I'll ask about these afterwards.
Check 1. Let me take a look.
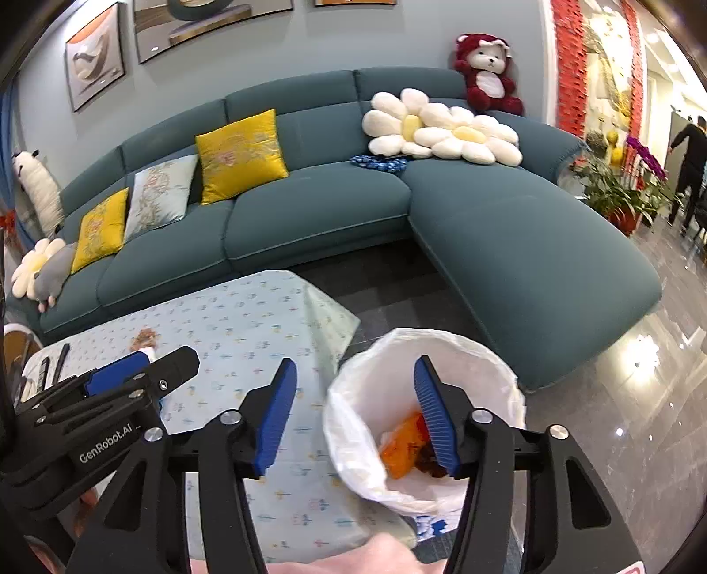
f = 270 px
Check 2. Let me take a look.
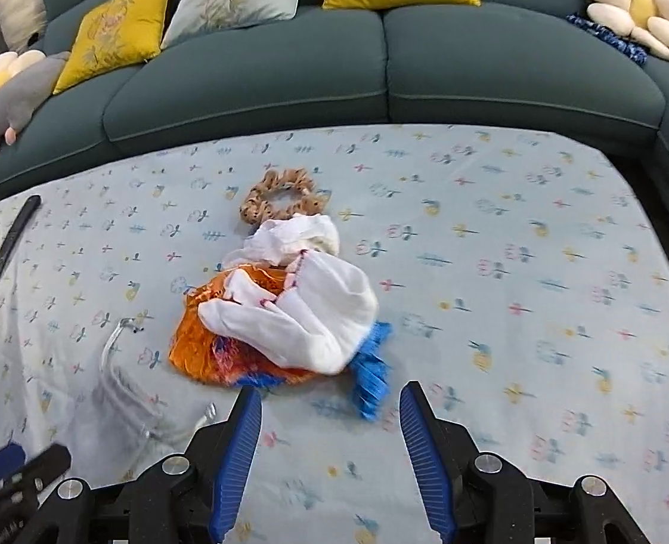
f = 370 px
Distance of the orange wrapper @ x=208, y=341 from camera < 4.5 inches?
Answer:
No
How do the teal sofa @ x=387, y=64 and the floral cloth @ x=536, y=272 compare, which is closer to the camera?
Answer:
The floral cloth
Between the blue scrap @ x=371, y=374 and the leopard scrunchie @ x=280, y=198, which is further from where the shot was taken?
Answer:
The leopard scrunchie
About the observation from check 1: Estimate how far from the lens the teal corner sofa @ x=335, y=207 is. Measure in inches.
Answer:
Approximately 36.0 inches
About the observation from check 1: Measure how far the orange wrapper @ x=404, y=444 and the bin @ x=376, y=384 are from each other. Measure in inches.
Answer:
Approximately 4.2 inches
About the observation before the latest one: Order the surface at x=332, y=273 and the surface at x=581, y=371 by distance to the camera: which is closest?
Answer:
The surface at x=581, y=371
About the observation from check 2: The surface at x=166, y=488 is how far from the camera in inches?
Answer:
Approximately 2.6 inches
